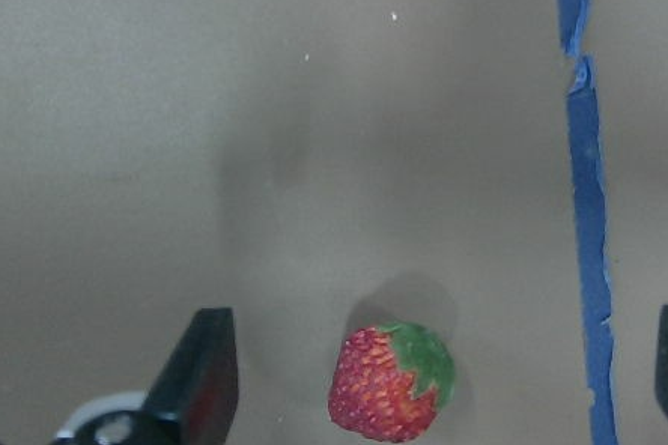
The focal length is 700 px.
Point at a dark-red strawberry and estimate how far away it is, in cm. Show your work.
Position in the image: (393, 378)
Edge pixels: (378, 439), (409, 324)
Apparent size = √((409 − 378)² + (439 − 324)²) = 119 px
Real size ≈ 3.1 cm
Depth = focal length × real size ÷ apparent size = 700 × 3.1 ÷ 119 = 18.2 cm
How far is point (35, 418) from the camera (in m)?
0.197
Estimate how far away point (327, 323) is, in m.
0.205
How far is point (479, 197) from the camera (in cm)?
20.3
